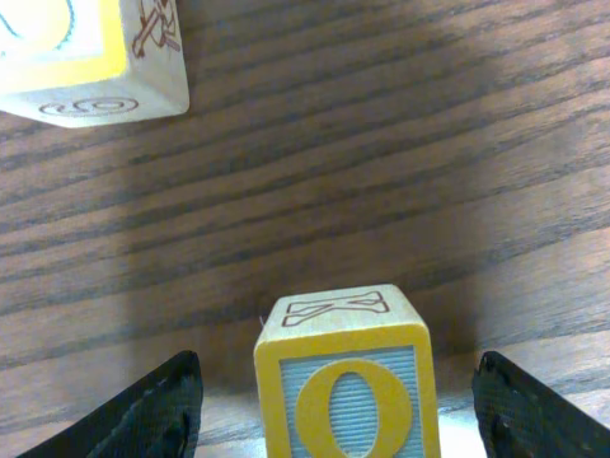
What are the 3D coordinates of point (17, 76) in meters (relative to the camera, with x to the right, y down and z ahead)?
(-0.046, -0.024, 0.069)

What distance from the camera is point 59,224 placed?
100 mm

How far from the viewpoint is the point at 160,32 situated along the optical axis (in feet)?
0.270

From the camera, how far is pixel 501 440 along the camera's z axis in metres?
0.075

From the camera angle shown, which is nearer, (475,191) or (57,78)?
(57,78)

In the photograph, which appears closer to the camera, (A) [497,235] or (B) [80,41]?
(B) [80,41]

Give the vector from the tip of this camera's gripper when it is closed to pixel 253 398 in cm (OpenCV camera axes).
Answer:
(-1.8, 0.7, 0.6)

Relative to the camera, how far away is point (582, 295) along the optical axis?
0.095m

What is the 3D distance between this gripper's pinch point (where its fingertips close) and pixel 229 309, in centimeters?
2.8

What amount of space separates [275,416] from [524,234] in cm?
6.9

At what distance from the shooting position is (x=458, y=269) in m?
0.096

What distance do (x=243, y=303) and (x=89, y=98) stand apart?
0.053m

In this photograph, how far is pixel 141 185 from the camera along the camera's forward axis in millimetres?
99

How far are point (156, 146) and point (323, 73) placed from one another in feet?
0.138

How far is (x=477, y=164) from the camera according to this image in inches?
3.71

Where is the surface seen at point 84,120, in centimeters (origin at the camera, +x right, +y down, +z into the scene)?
(-4.7, -2.3, 9.2)

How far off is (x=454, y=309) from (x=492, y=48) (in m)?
0.062

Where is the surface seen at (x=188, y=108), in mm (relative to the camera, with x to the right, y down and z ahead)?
(-26, -28, 97)

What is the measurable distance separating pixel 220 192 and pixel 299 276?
2.7cm

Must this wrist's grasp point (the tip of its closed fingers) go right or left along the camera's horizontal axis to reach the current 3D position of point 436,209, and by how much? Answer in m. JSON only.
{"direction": "right", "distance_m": 0.025}

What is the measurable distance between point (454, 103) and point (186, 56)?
0.205ft

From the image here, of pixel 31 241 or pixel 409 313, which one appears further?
pixel 31 241

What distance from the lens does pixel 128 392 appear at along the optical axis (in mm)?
76

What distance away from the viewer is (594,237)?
94mm
